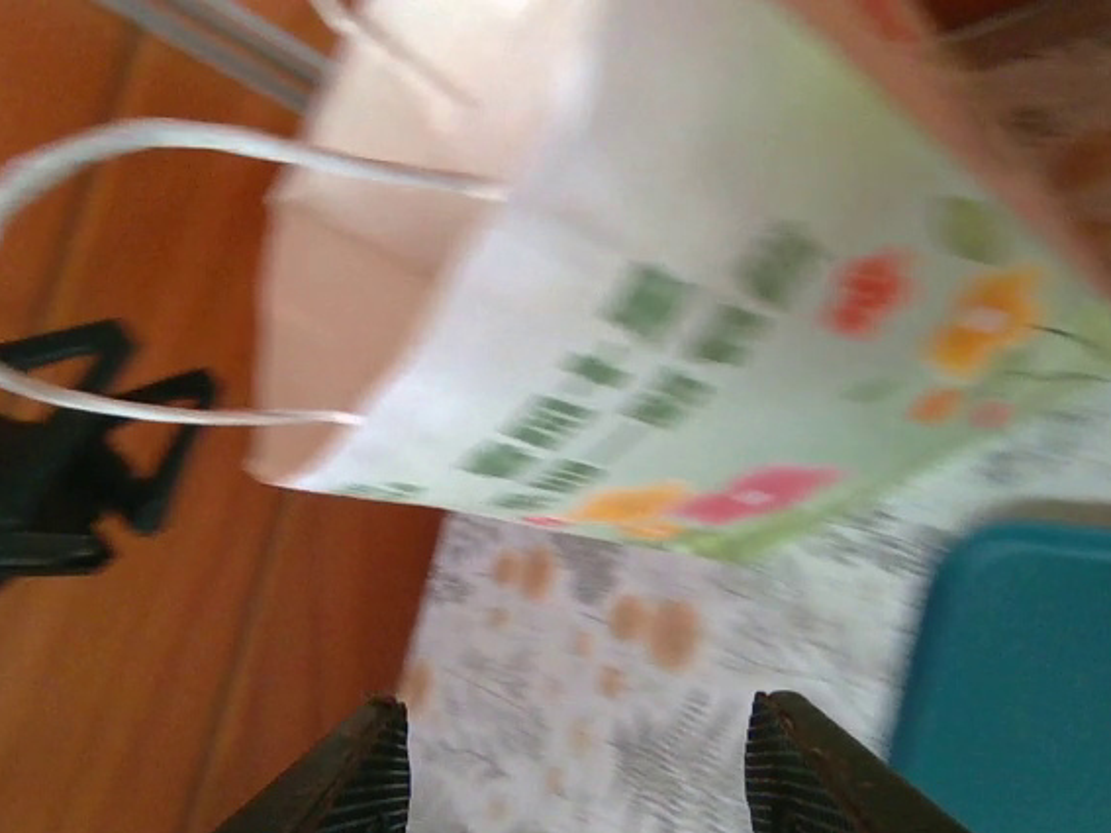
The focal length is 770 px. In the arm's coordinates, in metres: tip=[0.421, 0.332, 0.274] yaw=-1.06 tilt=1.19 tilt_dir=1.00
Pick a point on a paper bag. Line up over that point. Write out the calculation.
Paper bag: at (763, 279)
Spot straight below the gripper: right of the image
Offset right in the image: about -0.007 m
Offset up in the image: about 0.122 m
Image right, in the arm's axes = (cos(yaw), sin(yaw)) = (cos(-1.06), sin(-1.06)) = (0.489, -0.872)
Image up, in the arm's axes = (-sin(yaw), cos(yaw)) = (0.872, 0.489)
Move = offset right * image right + offset up * image up = -0.007 * (0.489, -0.872) + 0.122 * (0.872, 0.489) = (0.103, 0.066) m
New position = tip + move = (0.421, 0.332) + (0.103, 0.066) = (0.524, 0.398) m
Distance to move = sqrt(0.103^2 + 0.066^2) = 0.122 m
Already lined up (within 0.02 m)? 0.122 >= 0.02, so no
